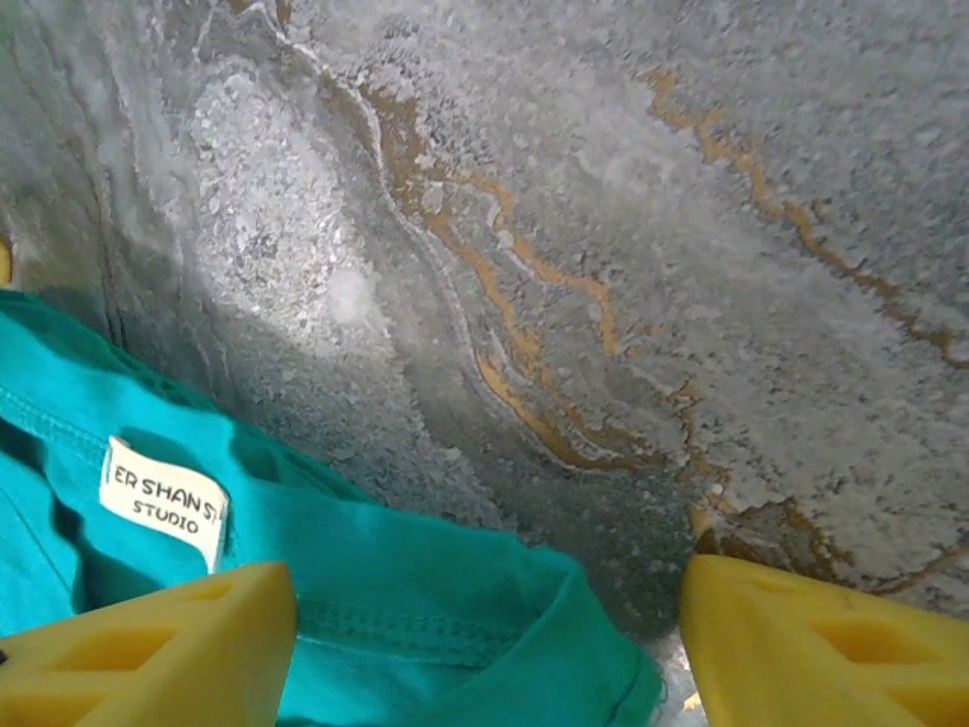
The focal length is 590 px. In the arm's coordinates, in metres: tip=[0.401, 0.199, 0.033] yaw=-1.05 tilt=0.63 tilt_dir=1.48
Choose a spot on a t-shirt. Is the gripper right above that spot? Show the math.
T-shirt: at (435, 621)
Going straight down, the gripper lands at: (506, 577)
Gap right in the picture ≈ -0.010 m
Gap up in the picture ≈ -0.008 m
Picture right, in the arm's axes = (cos(yaw), sin(yaw)) = (cos(-1.05), sin(-1.05)) = (0.498, -0.867)
Picture up, in the arm's axes = (-sin(yaw), cos(yaw)) = (0.867, 0.498)
Move = gap right * picture right + gap up * picture up = -0.010 * (0.498, -0.867) + (-0.008) * (0.867, 0.498) = (-0.012, 0.005) m
Goal = tip + move = (0.401, 0.199) + (-0.012, 0.005) = (0.389, 0.204) m
Distance to move = sqrt((-0.012)^2 + 0.005^2) = 0.013 m
Lined up (within 0.02 m)? 0.013 < 0.02, so yes
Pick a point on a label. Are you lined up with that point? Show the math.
Label: at (167, 499)
Going straight down, the gripper lands at: (506, 577)
Gap right in the picture ≈ -0.074 m
Gap up in the picture ≈ 0.006 m
Picture right, in the arm's axes = (cos(yaw), sin(yaw)) = (cos(-1.05), sin(-1.05)) = (0.498, -0.867)
Picture up, in the arm's axes = (-sin(yaw), cos(yaw)) = (0.867, 0.498)
Move = gap right * picture right + gap up * picture up = -0.074 * (0.498, -0.867) + 0.006 * (0.867, 0.498) = (-0.032, 0.067) m
Goal = tip + move = (0.401, 0.199) + (-0.032, 0.067) = (0.369, 0.266) m
Distance to move = sqrt((-0.032)^2 + 0.067^2) = 0.074 m
Lined up (within 0.02 m)? 0.074 >= 0.02, so no
